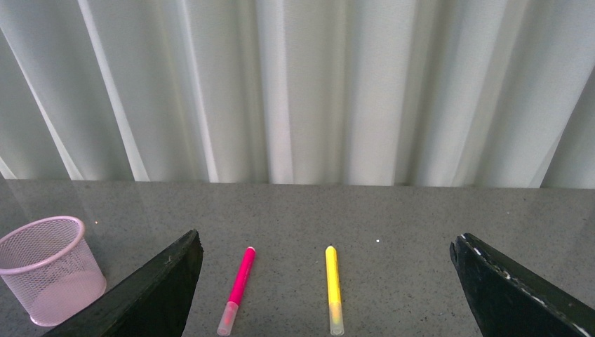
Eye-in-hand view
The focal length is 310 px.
How would you describe where the pink pen located at column 230, row 312 is, relative to the fingers, on all three gripper axes? [mm]
left by 91, down by 264 and forward by 160

